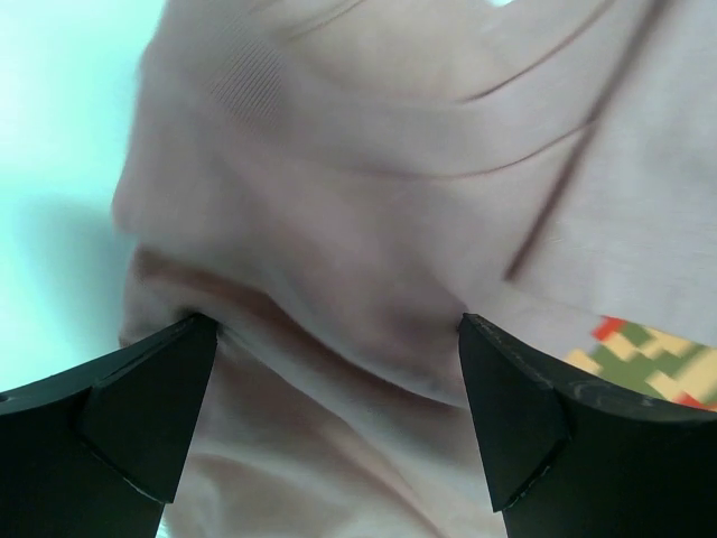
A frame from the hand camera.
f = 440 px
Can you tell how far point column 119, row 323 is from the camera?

14.7 centimeters or so.

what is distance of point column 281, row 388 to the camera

I'd estimate 15.7 centimeters.

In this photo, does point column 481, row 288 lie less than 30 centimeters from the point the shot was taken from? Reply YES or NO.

YES

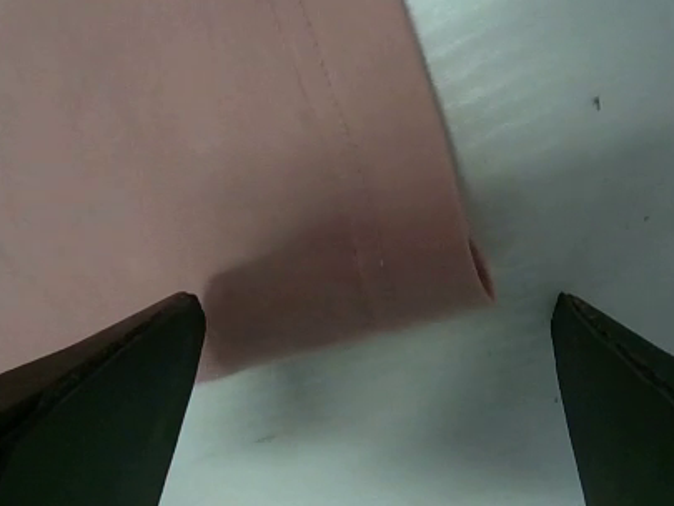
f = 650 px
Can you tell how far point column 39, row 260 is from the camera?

17.2 centimeters or so.

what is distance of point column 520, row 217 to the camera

I'd estimate 13.7 centimeters.

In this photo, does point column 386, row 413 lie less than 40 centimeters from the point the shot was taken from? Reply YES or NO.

YES

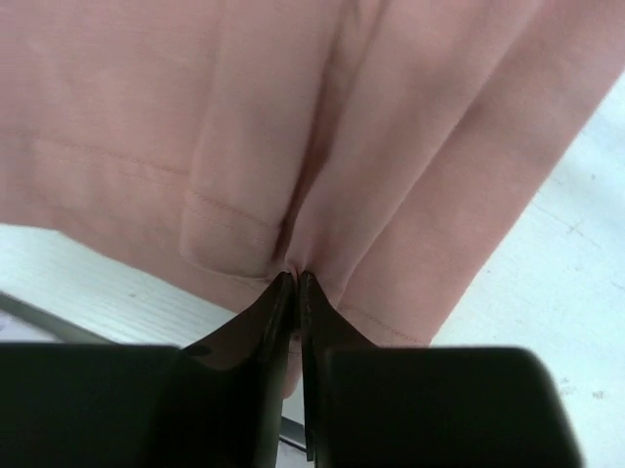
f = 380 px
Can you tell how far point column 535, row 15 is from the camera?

10.9 centimeters or so.

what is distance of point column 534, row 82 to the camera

I'd estimate 11.7 centimeters.

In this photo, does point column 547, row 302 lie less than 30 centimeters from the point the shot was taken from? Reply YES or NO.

YES

